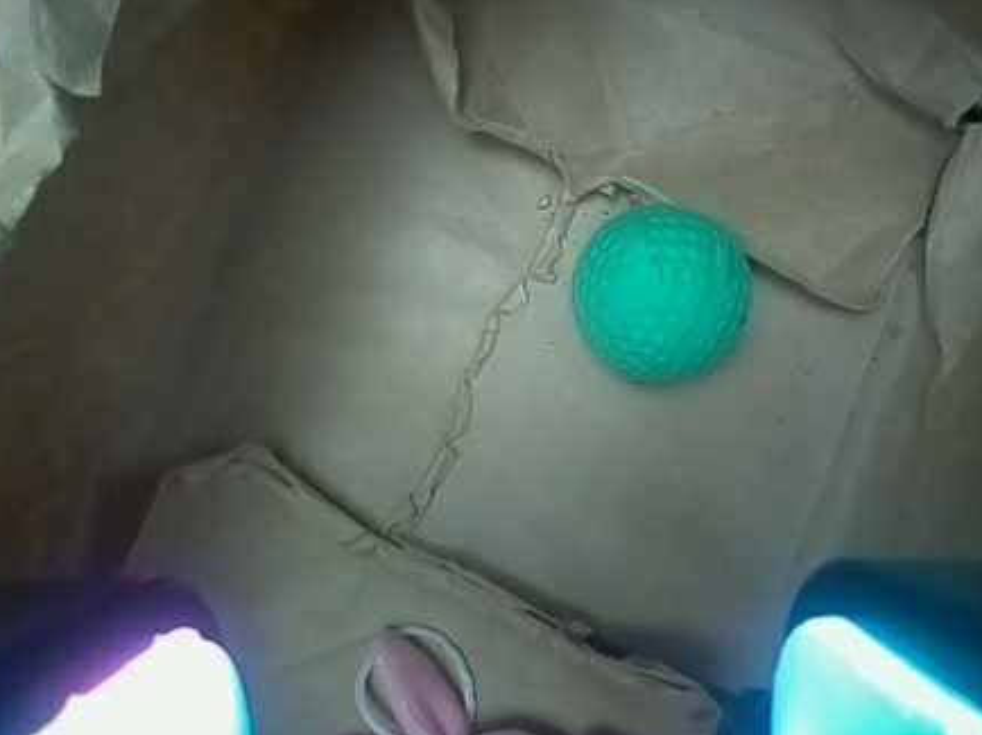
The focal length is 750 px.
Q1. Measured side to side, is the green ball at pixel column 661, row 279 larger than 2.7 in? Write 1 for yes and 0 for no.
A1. 0

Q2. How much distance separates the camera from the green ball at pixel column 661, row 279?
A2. 0.157 m

